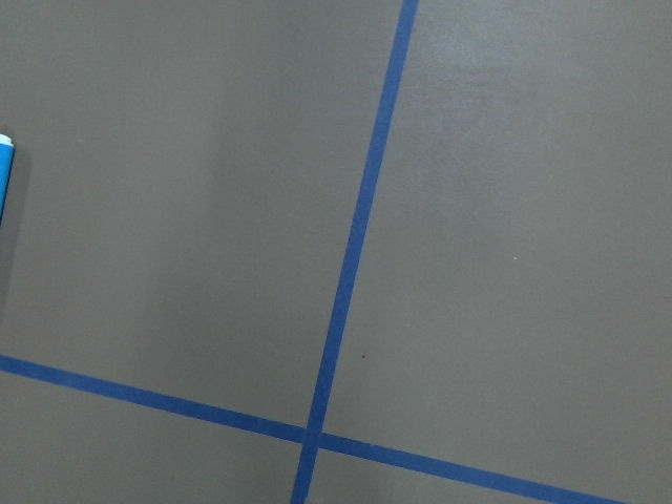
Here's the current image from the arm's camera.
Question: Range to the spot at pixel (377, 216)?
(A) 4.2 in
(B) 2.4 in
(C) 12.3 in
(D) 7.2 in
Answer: C

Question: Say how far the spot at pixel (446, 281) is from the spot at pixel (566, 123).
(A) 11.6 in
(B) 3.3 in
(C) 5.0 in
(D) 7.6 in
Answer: C

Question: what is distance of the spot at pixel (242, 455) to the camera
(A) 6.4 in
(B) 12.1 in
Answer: B

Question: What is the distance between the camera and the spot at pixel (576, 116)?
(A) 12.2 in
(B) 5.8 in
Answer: A

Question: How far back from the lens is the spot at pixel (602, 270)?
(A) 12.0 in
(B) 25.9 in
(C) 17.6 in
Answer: A

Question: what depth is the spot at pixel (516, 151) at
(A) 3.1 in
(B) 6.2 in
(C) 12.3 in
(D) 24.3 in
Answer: C

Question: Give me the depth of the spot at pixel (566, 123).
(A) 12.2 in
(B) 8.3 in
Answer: A

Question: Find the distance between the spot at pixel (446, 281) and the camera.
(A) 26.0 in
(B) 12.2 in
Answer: B

